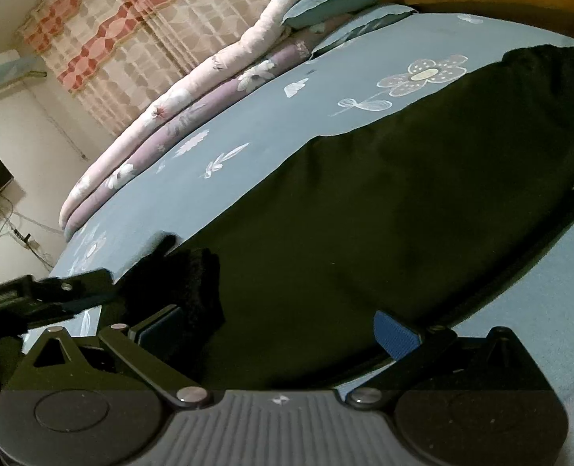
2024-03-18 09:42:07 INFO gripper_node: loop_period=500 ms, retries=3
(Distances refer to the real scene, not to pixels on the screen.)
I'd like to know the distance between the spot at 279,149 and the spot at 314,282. 282 mm
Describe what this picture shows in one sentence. A robot gripper's dark jaws are seen in front of a bed with a pale blue floral sheet, on which a long piece of dark cloth is spread out.
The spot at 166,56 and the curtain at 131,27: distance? 460 mm
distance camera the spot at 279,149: 447 mm
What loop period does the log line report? The log line reports a loop period of 500 ms.
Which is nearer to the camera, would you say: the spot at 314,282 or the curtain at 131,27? the spot at 314,282
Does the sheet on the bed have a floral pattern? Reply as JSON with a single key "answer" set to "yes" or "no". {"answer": "yes"}
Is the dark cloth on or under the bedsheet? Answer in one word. On
